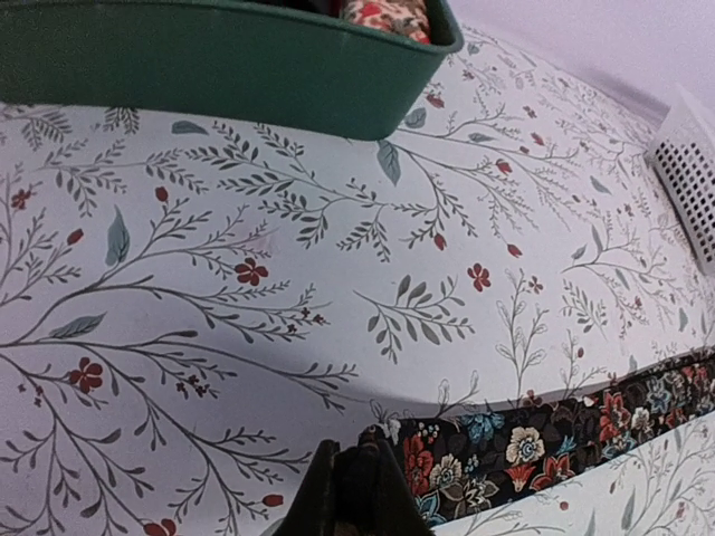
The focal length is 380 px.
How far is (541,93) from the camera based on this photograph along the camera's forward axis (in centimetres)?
35.4

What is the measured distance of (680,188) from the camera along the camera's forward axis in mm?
345

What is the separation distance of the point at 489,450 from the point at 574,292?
14.0 centimetres

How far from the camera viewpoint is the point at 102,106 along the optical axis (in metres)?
0.18

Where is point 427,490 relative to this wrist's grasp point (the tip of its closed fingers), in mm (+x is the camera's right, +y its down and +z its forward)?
(30, 43, 43)

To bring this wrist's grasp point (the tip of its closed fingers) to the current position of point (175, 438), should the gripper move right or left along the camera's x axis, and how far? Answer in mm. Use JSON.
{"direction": "left", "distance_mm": 73}

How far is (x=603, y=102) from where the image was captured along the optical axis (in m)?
0.42

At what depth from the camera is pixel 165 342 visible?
14.8cm

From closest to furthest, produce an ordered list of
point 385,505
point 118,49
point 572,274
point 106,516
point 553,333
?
point 385,505, point 106,516, point 118,49, point 553,333, point 572,274

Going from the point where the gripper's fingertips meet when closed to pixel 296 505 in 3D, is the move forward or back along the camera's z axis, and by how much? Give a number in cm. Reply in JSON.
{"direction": "back", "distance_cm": 3.1}

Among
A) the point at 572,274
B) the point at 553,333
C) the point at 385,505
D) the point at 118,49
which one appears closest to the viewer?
the point at 385,505

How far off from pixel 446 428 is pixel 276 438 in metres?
0.07

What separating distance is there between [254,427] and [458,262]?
0.461ft

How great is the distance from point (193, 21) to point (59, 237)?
122mm

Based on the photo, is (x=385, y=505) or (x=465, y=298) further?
(x=465, y=298)

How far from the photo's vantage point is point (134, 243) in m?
0.16

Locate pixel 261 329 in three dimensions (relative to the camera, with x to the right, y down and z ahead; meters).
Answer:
(-0.041, 0.030, 0.165)

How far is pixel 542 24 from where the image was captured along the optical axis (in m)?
0.39

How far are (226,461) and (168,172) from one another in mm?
146

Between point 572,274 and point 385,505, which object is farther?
point 572,274

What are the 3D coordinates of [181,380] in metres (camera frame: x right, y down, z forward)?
(-0.073, 0.050, 0.144)

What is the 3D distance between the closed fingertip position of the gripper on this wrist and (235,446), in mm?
71

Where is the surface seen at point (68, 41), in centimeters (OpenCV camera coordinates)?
(-14.6, -11.3, 13.4)

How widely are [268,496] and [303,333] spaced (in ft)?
0.24

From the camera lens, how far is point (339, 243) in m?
0.20

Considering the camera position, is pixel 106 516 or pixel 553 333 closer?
pixel 106 516

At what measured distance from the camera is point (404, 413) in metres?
0.17
